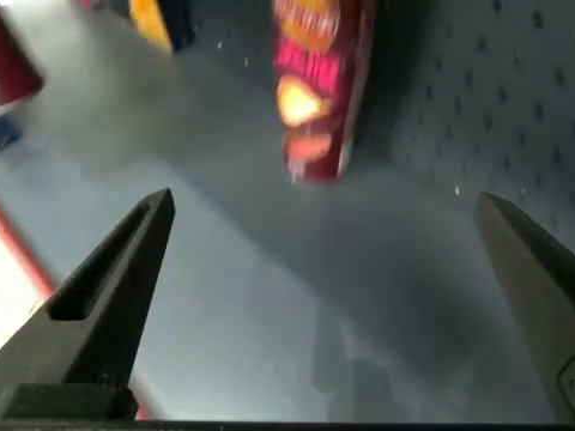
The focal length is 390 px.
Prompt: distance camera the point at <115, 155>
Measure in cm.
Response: 42.2 centimeters

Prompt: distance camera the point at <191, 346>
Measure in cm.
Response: 30.0 centimeters

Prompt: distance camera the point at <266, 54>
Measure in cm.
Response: 42.3 centimeters

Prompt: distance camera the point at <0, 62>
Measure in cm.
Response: 26.7 centimeters

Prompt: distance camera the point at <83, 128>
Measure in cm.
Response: 45.1 centimeters

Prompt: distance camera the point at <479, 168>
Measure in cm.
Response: 31.0 centimeters

